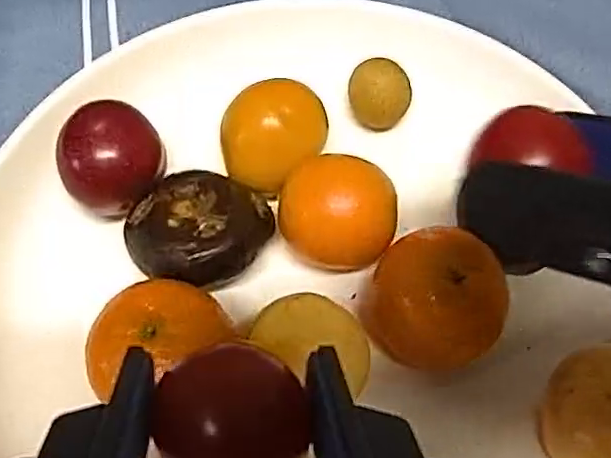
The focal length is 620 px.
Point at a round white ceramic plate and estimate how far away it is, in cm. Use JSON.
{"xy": [438, 42], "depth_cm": 22.7}
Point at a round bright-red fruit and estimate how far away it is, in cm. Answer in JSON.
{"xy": [533, 144], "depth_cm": 12.1}
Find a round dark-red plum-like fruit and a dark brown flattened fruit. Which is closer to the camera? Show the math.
Round dark-red plum-like fruit: at (230, 424), depth ≈ 10.4 cm
Dark brown flattened fruit: at (200, 227), depth ≈ 18.8 cm
Comparison: 10.4 < 18.8
Answer: round dark-red plum-like fruit
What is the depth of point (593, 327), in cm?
18.7
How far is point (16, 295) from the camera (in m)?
0.198
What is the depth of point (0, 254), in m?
0.199
